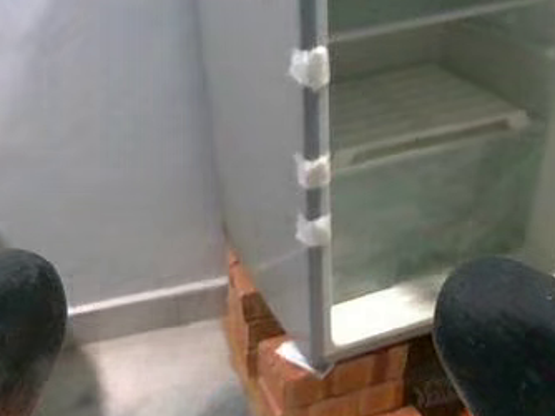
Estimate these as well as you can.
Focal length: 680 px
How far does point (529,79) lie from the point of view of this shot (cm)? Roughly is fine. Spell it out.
One hundred centimetres.
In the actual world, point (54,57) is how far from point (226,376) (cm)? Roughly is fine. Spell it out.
Sixty-one centimetres.
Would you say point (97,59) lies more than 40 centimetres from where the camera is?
Yes.
